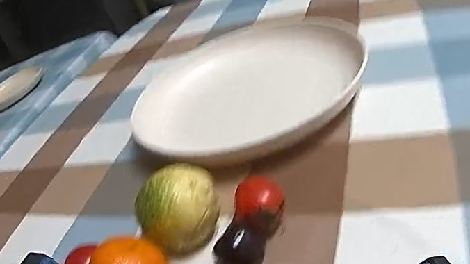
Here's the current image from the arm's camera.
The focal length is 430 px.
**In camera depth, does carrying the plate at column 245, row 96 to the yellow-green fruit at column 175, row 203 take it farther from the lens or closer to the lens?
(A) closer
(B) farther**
A

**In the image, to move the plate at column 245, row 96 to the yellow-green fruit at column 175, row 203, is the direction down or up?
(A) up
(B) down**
B

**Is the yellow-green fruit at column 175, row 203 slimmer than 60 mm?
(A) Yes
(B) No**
A

